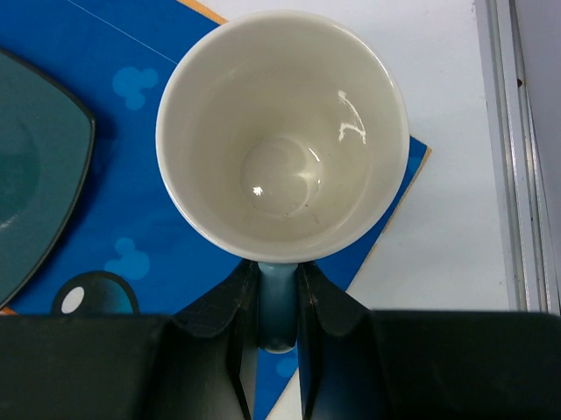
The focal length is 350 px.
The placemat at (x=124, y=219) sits 266 millimetres from the camera.
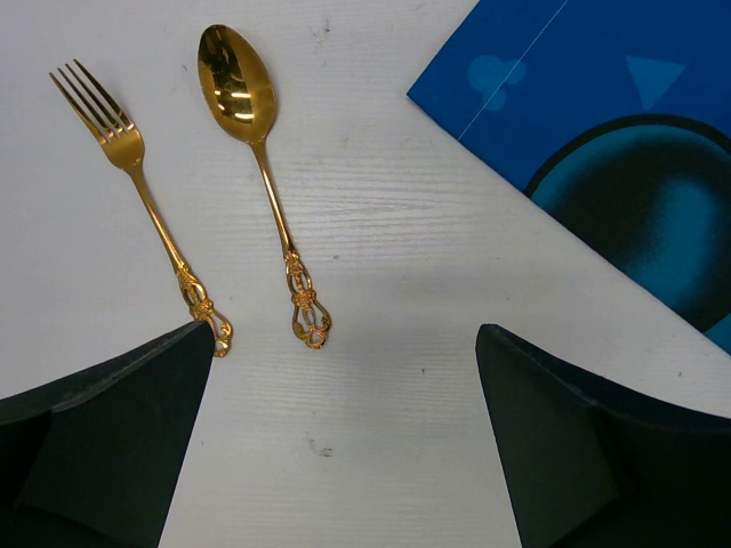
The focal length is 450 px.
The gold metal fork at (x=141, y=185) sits 291 millimetres from the camera.
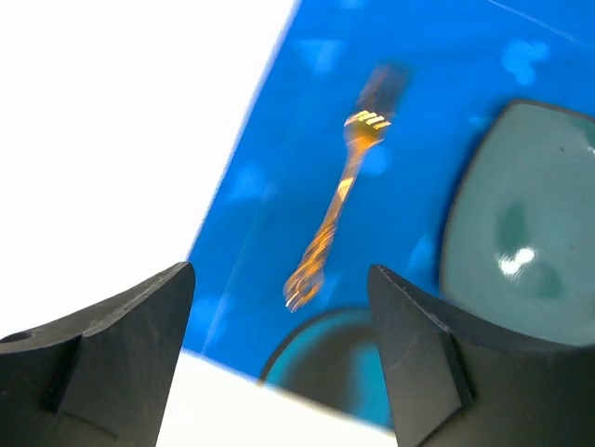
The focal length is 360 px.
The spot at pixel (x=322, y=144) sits 292 millimetres from the camera.
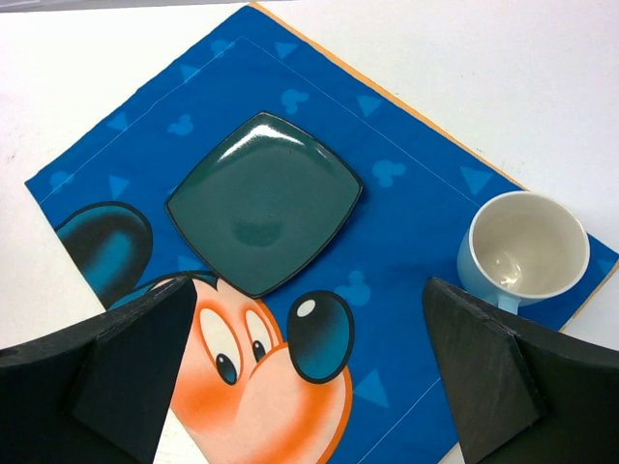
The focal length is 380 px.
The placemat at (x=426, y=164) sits 418 millimetres from the camera.
